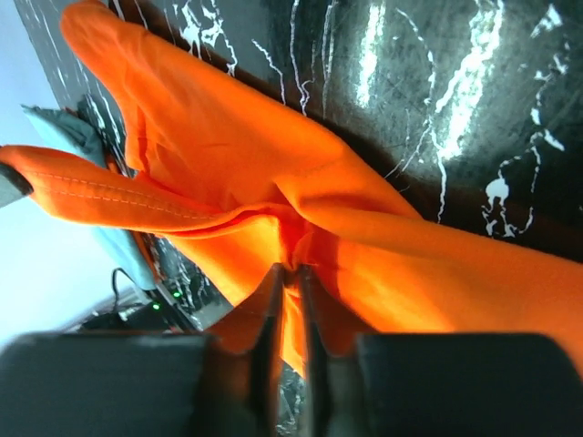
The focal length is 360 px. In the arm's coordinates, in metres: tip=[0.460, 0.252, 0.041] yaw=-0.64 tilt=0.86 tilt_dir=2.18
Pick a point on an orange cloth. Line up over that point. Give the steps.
Orange cloth: at (246, 182)
Where the gripper would land: (292, 267)
Gap right in the image ≈ -0.055 m
Gap up in the image ≈ 0.012 m
Image right, in the arm's axes = (cos(yaw), sin(yaw)) = (cos(-0.64), sin(-0.64)) = (0.802, -0.597)
Image up, in the arm's axes = (-sin(yaw), cos(yaw)) = (0.597, 0.802)
Move = gap right · image right + gap up · image up = -0.055 · (0.802, -0.597) + 0.012 · (0.597, 0.802) = (-0.037, 0.042) m
Target = tip + move = (0.460, 0.252) + (-0.037, 0.042) = (0.423, 0.294) m
Length of the move = √((-0.037)² + 0.042²) = 0.056 m
Lined up to begin with (within 0.02 m)? 0.056 ≥ 0.02, so no
